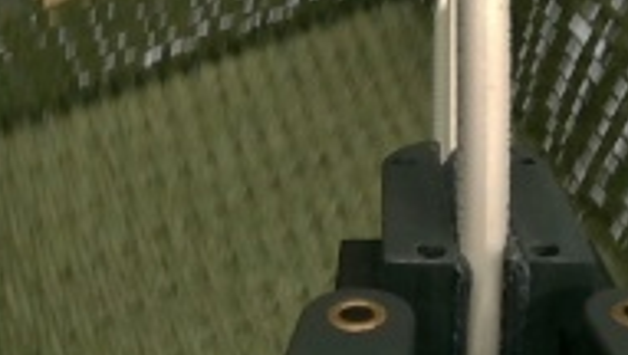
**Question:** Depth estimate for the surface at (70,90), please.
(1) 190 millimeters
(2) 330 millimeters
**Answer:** (2) 330 millimeters

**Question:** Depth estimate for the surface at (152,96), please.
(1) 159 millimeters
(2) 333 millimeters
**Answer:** (2) 333 millimeters

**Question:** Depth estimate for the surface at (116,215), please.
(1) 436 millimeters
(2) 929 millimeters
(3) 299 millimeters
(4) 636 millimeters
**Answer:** (3) 299 millimeters

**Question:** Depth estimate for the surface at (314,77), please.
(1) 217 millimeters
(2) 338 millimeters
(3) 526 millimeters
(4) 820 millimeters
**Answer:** (2) 338 millimeters

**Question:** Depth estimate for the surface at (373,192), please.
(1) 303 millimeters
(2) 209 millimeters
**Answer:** (1) 303 millimeters

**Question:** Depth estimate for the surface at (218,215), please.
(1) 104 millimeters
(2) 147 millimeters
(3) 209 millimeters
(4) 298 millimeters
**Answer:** (4) 298 millimeters

